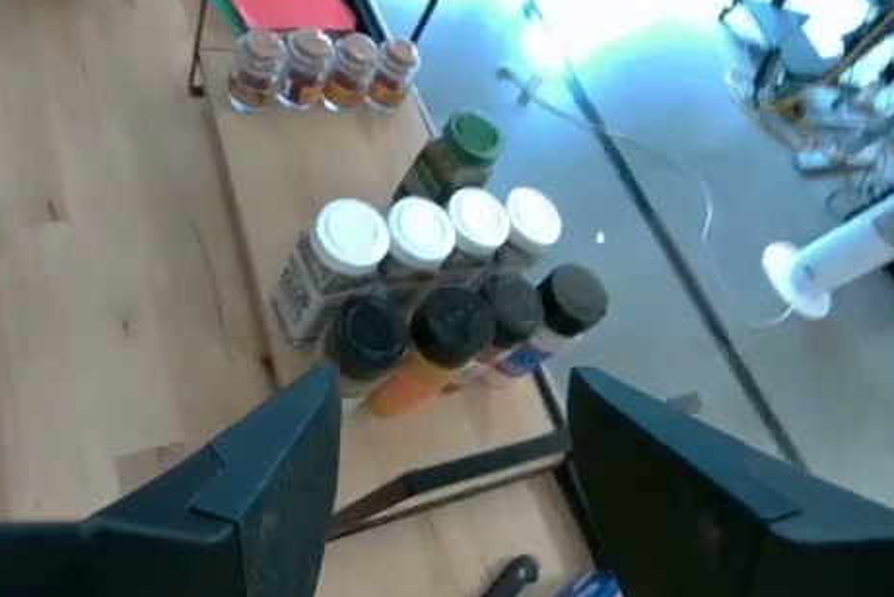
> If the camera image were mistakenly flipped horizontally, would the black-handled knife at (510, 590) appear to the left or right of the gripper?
left
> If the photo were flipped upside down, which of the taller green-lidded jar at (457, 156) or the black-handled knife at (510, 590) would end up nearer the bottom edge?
the taller green-lidded jar
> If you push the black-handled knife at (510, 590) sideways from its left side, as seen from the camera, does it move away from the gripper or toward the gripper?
away from the gripper
